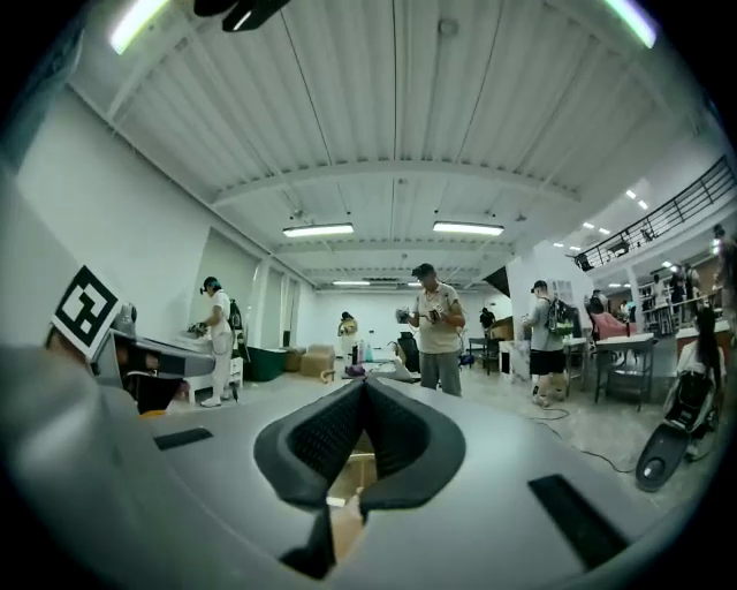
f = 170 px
Q: What is the depth value of pixel (228, 376)?
a: 12 ft
b: 6 ft
c: 3 ft
A: b: 6 ft
Q: Measure the straight-line distance from pixel (312, 346) to pixel (228, 376).
a: 4 ft
b: 8 ft
A: b: 8 ft
Q: From this vantage point, how far off is pixel (408, 340)?
a: 27 ft
b: 17 ft
c: 7 ft
d: 11 ft
A: d: 11 ft
Q: the depth at pixel (313, 158)?
a: 5 ft
b: 4 ft
c: 8 ft
A: a: 5 ft
Q: Does the camera see pixel (312, 346) from a shorter distance than pixel (483, 213)?
a: Yes
b: No
A: b: No
Q: What is the distance between the camera and pixel (377, 204)?
a: 8 ft
b: 34 ft
c: 13 ft
d: 21 ft
A: a: 8 ft
Q: How far is pixel (453, 350) away from pixel (313, 158)?
a: 15 ft
b: 8 ft
A: b: 8 ft
